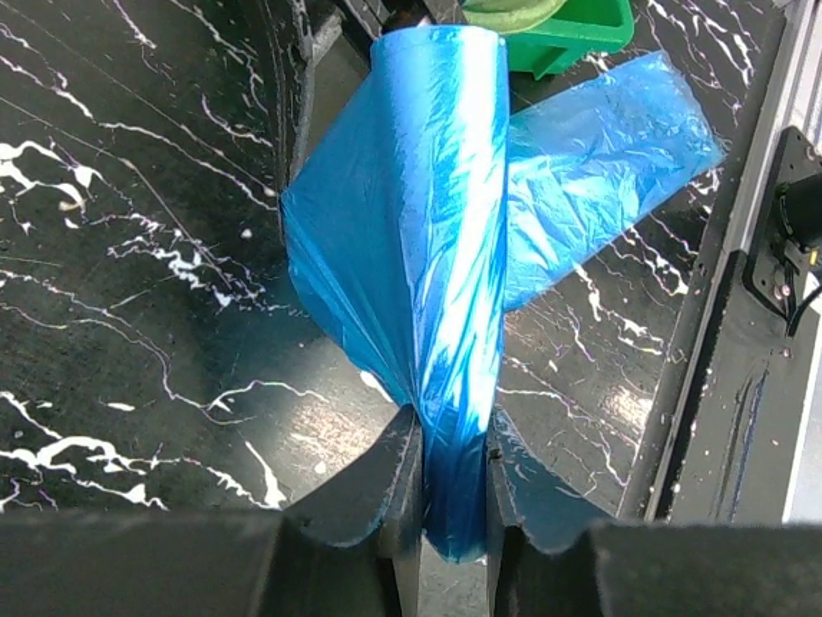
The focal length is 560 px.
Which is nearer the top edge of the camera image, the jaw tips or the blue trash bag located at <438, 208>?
the blue trash bag located at <438, 208>
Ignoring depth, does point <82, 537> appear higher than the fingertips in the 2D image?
no
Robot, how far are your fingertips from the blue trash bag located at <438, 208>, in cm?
approximately 5.8 centimeters
